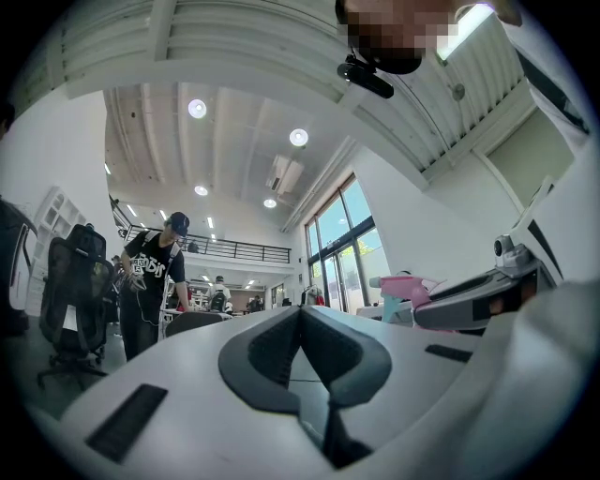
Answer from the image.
What's the range from the camera to pixel (270, 126)? Write numbers in words.
three hundred eighty-six centimetres
At what distance from the camera does pixel (311, 204) appear? Write numbers in words.
five hundred sixty-seven centimetres
What's the distance from my viewpoint to pixel (219, 131)? Write numbers in words.
three hundred ninety centimetres
Is pixel (340, 212) more distant from the camera than 800 centimetres? Reply YES or NO.
NO
Taking depth into account, what's the distance between pixel (240, 230) and pixel (297, 179)? Write numbers in words.
three hundred forty-two centimetres
Could you estimate how far pixel (297, 179) is from the camera? Write numbers in words.
five hundred twenty centimetres
Let me know the depth of pixel (310, 271). Write numbers in words.
five hundred sixty-eight centimetres
What is the true 3D distance from pixel (270, 126) to pixel (311, 204)? Write numbers in words.
three hundred twenty-eight centimetres
